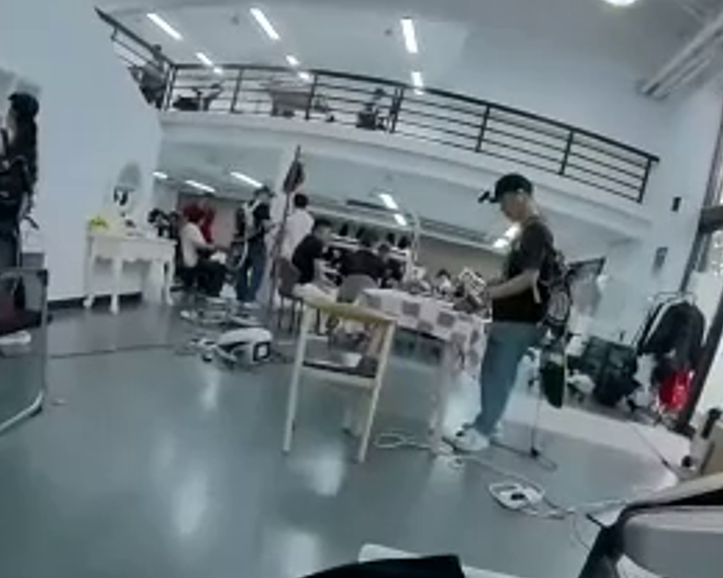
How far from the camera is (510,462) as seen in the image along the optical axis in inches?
81.34

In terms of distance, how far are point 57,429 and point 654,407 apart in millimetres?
5033

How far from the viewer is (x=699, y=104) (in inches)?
186.02

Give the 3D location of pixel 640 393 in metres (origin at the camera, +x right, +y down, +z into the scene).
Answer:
(3.179, 1.043, 4.025)

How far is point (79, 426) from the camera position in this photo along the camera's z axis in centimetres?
172.6

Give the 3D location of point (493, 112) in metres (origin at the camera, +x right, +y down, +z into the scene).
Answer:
(1.798, -2.630, 5.995)

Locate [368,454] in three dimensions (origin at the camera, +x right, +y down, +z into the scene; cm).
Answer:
(1.7, 79.2, 192.7)

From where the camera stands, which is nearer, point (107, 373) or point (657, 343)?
point (107, 373)

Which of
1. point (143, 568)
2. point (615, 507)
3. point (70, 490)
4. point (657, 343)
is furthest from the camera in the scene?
point (657, 343)

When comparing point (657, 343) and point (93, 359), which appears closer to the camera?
point (93, 359)

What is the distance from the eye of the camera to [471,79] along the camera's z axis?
242.40 inches

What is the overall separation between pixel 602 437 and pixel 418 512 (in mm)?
2239

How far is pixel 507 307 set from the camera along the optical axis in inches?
87.90

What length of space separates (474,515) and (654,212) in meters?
5.484

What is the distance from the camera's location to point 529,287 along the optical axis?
85.59 inches

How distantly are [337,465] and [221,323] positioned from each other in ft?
9.502

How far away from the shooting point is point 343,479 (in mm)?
1643

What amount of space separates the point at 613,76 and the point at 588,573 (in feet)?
23.217

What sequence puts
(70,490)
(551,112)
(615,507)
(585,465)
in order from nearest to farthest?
(70,490), (615,507), (585,465), (551,112)

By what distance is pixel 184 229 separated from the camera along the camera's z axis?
18.170ft

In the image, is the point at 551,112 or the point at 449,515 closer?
the point at 449,515

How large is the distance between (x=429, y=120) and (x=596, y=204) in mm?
2656

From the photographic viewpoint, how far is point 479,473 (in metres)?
1.877
